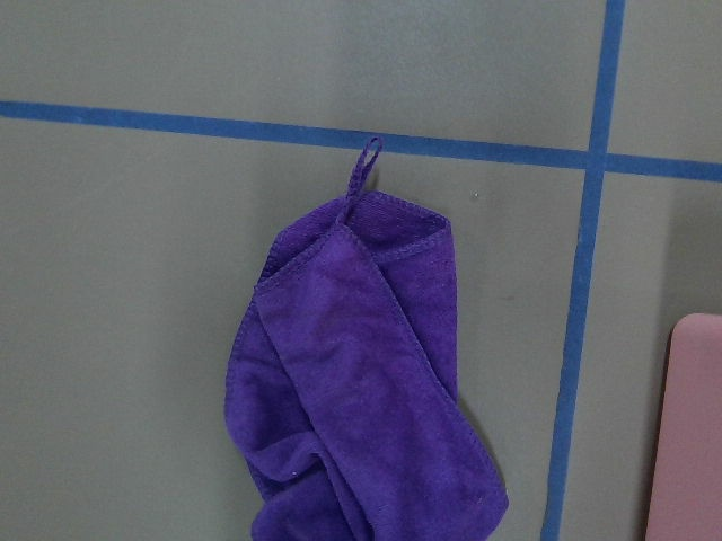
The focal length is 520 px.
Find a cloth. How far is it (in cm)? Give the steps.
Pixel: (359, 445)
Edge pixels: (227, 381), (454, 333)
Size in the image = sqrt((454 - 227)**2 + (381 - 333)**2) = 232 px
Physical size ~ 12.6 cm
Depth = focal length * physical size / size in the image = 520 * 12.6 / 232 = 28.2 cm
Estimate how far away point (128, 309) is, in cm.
29.7
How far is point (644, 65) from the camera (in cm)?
27.7
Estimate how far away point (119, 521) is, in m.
0.302
